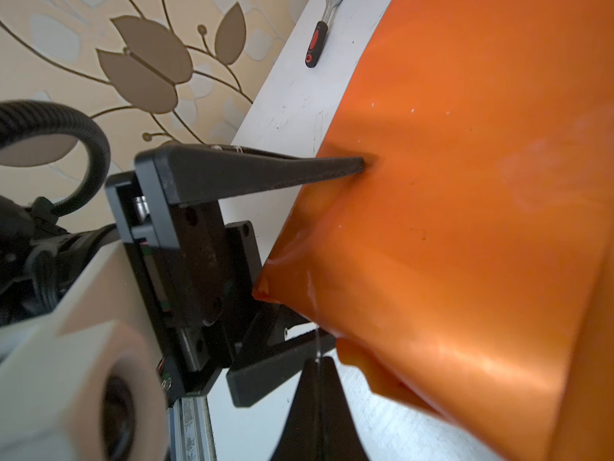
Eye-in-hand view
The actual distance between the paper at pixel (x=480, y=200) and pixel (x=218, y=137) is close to 25.3 in.
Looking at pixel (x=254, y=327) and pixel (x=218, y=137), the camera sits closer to pixel (x=254, y=327).
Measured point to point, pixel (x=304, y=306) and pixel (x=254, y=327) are 1.9 in apart.
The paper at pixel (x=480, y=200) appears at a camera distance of 2.8 in.
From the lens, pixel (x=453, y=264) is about 2.7 in away.
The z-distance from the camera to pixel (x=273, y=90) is 18.9 in.
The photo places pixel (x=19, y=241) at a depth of 4.8 in.
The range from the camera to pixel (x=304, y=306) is 4.2 in.
